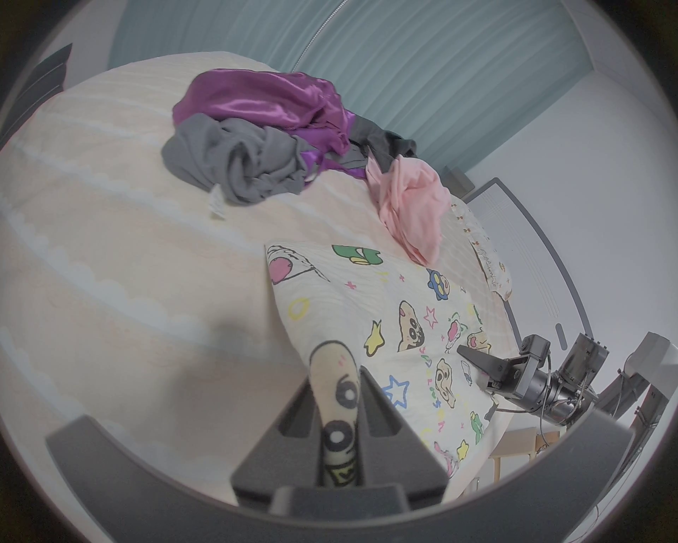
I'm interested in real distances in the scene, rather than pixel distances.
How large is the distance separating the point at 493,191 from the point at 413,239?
1.507m

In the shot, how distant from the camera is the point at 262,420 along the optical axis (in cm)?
8.6

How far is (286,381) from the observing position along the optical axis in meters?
0.107

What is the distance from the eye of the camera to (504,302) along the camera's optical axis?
2.918ft

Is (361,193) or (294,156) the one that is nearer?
(294,156)

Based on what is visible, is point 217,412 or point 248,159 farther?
point 248,159

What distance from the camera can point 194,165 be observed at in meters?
0.113

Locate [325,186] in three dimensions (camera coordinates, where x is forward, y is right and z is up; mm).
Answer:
(252, -19, 124)

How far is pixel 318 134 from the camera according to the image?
0.206 m

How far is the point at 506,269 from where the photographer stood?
29.93 inches

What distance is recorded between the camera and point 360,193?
308mm

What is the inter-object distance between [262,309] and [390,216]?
10.14 inches

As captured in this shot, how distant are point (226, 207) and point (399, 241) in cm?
25.9

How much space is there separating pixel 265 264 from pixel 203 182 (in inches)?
3.61

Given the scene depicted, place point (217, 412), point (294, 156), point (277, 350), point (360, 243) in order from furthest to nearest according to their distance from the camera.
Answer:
point (360, 243), point (294, 156), point (277, 350), point (217, 412)

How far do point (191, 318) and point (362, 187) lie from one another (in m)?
0.334

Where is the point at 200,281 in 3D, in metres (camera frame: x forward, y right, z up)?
(0.105, -0.092, -0.006)

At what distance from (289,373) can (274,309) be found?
46 mm

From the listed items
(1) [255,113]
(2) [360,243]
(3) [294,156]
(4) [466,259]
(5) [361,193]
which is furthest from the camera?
(4) [466,259]

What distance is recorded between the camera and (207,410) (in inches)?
2.86

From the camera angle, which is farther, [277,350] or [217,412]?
[277,350]

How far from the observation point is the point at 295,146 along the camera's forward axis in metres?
0.180

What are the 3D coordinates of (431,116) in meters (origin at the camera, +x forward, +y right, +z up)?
(1.010, 0.697, 1.159)
